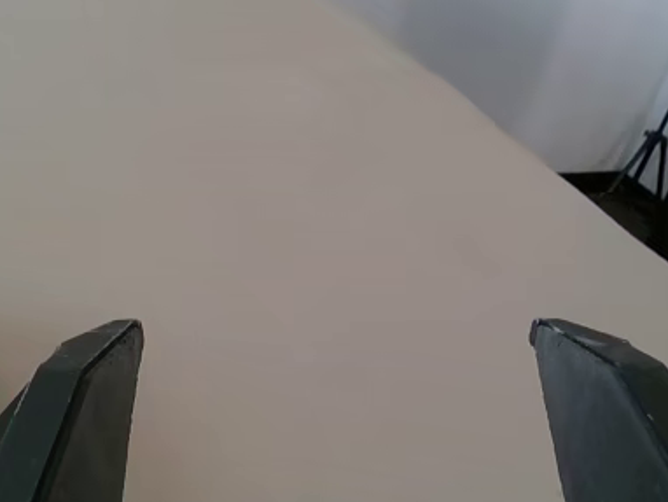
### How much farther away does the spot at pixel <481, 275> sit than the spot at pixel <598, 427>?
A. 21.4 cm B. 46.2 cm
A

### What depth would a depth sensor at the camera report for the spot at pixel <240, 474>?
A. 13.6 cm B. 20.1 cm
B

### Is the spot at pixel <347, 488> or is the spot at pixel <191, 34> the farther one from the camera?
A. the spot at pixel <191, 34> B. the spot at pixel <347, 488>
A

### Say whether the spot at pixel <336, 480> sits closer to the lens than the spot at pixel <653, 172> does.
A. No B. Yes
B

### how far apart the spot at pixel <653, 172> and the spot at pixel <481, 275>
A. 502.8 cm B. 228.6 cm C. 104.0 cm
B

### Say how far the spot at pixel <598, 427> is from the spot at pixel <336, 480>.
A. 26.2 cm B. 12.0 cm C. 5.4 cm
B

